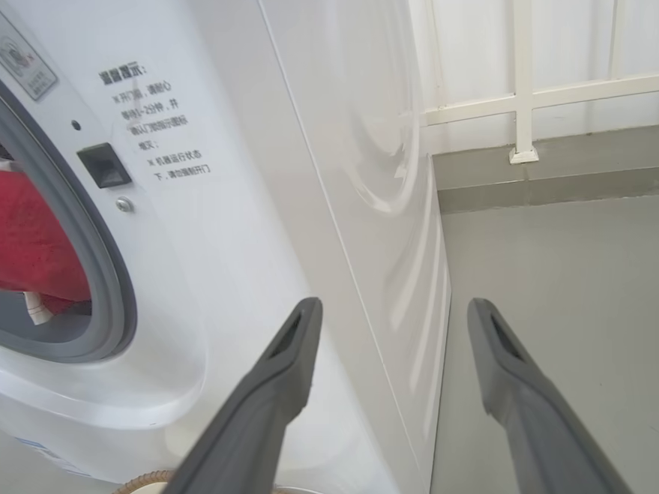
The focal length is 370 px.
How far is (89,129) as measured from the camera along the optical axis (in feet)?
0.62

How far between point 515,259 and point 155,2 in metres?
0.72

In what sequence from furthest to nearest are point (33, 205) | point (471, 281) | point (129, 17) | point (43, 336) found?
point (471, 281) → point (43, 336) → point (33, 205) → point (129, 17)

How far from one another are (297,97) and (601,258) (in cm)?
69.1

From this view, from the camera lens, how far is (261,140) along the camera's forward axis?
0.15 m

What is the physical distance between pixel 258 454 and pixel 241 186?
0.11m

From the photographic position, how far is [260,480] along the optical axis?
0.208ft

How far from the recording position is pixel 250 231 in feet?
0.56

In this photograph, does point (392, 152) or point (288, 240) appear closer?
point (288, 240)

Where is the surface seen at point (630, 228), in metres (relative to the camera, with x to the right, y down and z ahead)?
(0.604, -0.038, 0.656)

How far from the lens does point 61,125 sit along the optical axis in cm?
19.4

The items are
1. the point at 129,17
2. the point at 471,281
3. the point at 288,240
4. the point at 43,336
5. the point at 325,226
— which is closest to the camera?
the point at 129,17

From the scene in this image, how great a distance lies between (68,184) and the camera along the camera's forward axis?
0.22 metres

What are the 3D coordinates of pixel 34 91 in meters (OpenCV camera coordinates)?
(-0.138, -0.073, 0.185)

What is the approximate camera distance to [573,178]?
75.9 centimetres

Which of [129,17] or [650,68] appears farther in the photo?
[650,68]

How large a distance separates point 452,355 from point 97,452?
0.48 metres

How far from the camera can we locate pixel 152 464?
0.42m

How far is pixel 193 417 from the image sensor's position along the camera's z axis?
30.8 cm

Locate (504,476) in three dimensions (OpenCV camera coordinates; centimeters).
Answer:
(20.4, 27.1, 39.9)

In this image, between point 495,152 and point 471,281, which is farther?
point 495,152

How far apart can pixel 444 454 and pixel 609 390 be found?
237 mm

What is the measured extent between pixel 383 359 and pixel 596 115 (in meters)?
0.97
